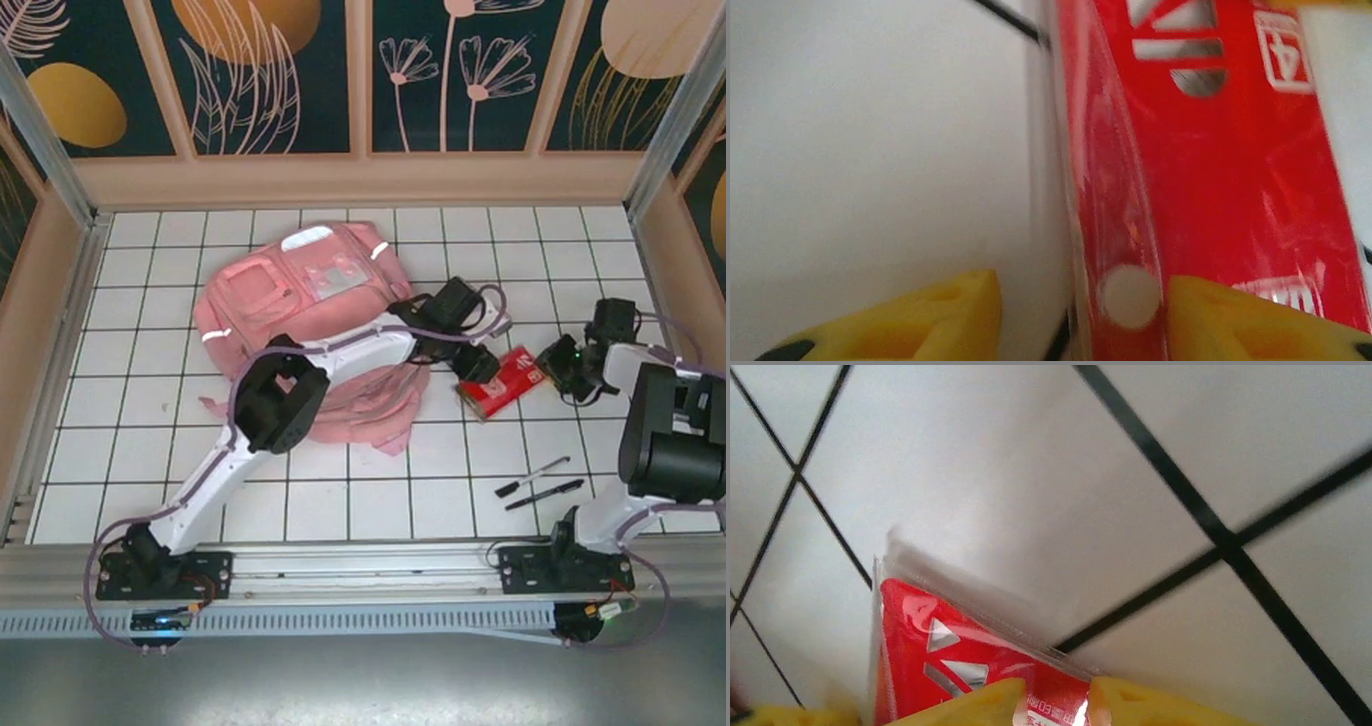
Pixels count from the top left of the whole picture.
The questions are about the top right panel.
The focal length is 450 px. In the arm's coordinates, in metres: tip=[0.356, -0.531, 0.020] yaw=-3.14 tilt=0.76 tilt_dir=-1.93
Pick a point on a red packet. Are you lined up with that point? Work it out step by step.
Red packet: at (1224, 201)
Spot straight below the gripper: (1081, 297)
Gap right in the image ≈ 0.036 m
Gap up in the image ≈ 0.021 m
Image right, in the arm's axes = (cos(yaw), sin(yaw)) = (cos(-3.14), sin(-3.14)) = (-1.000, -0.002)
Image up, in the arm's axes = (-sin(yaw), cos(yaw)) = (0.002, -1.000)
Move = gap right × image right + gap up × image up = 0.036 × (-1.000, -0.002) + 0.021 × (0.002, -1.000) = (-0.036, -0.021) m
Goal = tip + move = (0.356, -0.531) + (-0.036, -0.021) = (0.320, -0.552) m
Length of the move = √((-0.036)² + (-0.021)²) = 0.042 m
Lined up (within 0.02 m)? 0.042 ≥ 0.02, so no
